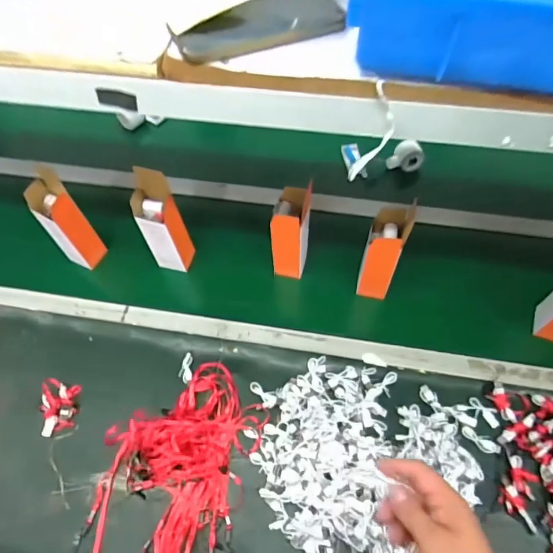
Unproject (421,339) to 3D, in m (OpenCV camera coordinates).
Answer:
(0.530, 0.231, 1.581)

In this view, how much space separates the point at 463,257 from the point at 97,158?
115.9 cm

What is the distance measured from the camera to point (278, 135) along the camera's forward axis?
1.15 meters

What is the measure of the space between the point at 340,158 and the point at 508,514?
2.686ft

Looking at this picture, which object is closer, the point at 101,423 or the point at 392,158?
the point at 101,423

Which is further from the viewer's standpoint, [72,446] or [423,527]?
[72,446]

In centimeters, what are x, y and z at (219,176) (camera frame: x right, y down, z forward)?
(-16.5, -28.8, 123.8)

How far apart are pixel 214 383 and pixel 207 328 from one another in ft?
0.37

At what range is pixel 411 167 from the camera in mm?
1024

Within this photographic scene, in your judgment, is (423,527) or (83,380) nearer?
(423,527)

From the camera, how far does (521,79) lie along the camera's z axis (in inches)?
13.82

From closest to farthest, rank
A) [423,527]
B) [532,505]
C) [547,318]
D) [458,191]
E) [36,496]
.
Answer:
[423,527]
[532,505]
[36,496]
[547,318]
[458,191]

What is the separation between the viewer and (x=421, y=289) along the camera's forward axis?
5.039 feet

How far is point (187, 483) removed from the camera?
69.7 centimetres

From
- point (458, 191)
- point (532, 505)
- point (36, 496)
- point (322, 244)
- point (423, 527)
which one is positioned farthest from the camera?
point (458, 191)

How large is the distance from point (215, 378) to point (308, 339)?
18.8 centimetres

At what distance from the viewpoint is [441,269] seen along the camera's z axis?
4.831ft

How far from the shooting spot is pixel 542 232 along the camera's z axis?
1220mm

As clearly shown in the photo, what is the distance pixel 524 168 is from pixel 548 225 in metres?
0.20

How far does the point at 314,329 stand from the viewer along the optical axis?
1.23 metres

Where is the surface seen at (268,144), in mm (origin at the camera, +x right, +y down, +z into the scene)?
(-22, -360, 1172)

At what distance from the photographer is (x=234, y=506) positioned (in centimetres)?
68.6

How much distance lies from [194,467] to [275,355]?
236 millimetres
